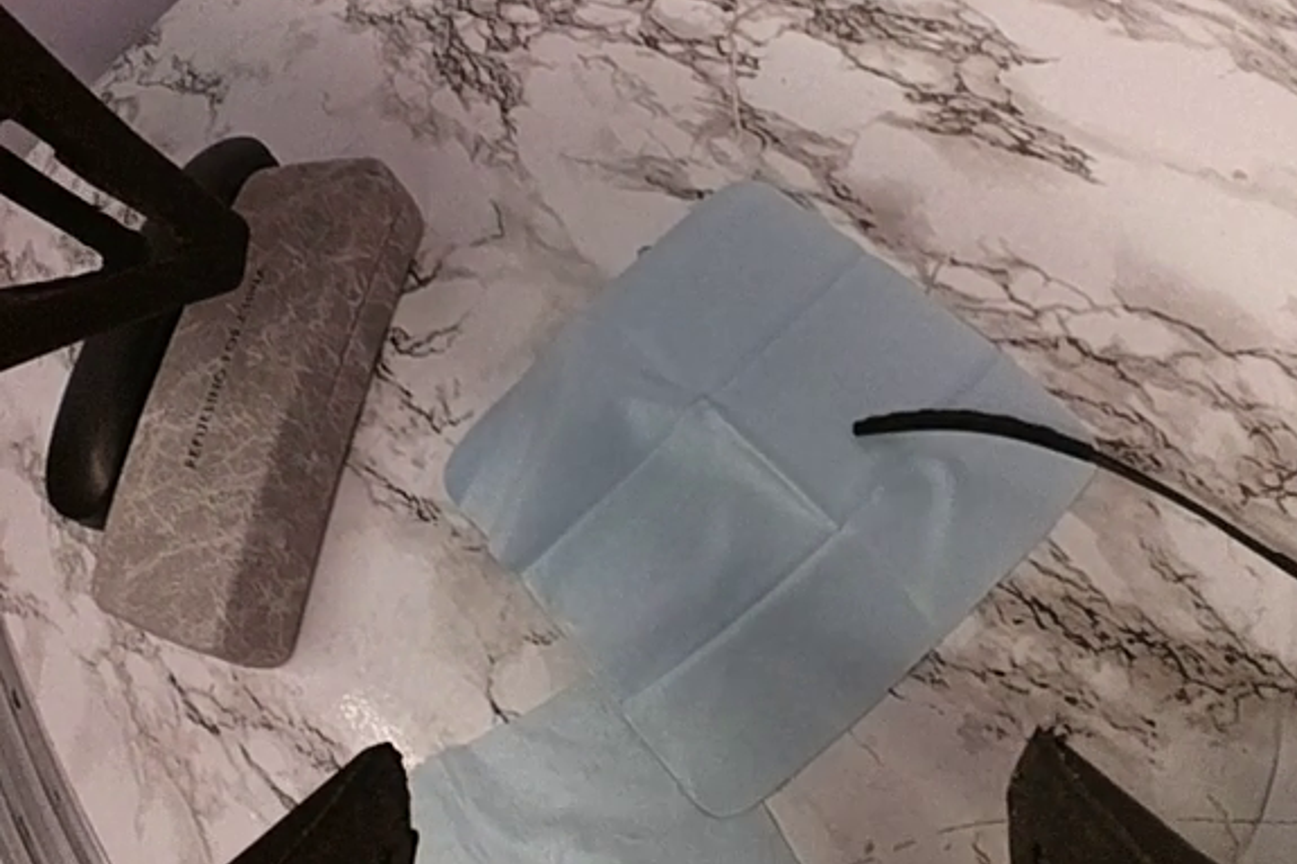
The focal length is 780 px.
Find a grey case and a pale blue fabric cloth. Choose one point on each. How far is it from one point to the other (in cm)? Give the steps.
Grey case: at (242, 436), depth ~ 19.1 cm
Pale blue fabric cloth: at (754, 565), depth ~ 18.9 cm
Offset across the image ~ 14.4 cm
Depth offset = 19.1 - 18.9 = 0.2 cm
Total distance = sqrt(offset across the image**2 + depth offset**2) = sqrt(14.4**2 + 0.2**2) = 14.4 cm
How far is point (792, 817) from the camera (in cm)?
16.3
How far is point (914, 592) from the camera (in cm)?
17.9
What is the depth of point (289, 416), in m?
0.192
